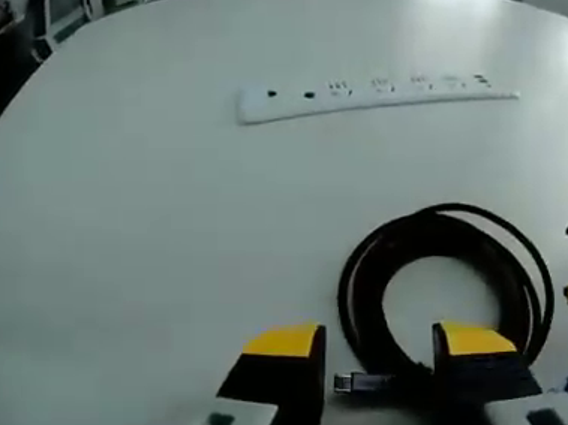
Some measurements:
Q1. ok so the spot at pixel [363, 17] and the long flat white power strip at [376, 95], which one is further away from the camera in this shot
Answer in a sentence.
A1. I think the spot at pixel [363, 17].

Q2. Find the distance between the spot at pixel [499, 154] and the camera. (in m) Tell me briefly.
A2. 0.206 metres, roughly.

Q3. How far is it from the long flat white power strip at [376, 95] over to the smooth white bench at [129, 199] (m)? Tell me briefly.
A3. Around 0.222 metres, point to point.

Q4. How far is the smooth white bench at [129, 199] from where the picture was taken (m)? Answer in a sentence.
A4. The smooth white bench at [129, 199] sits about 0.208 metres away.

Q5. Along the viewing direction, how far away is the spot at pixel [197, 38] (m)? Tell me briefly.
A5. Approximately 0.388 metres.

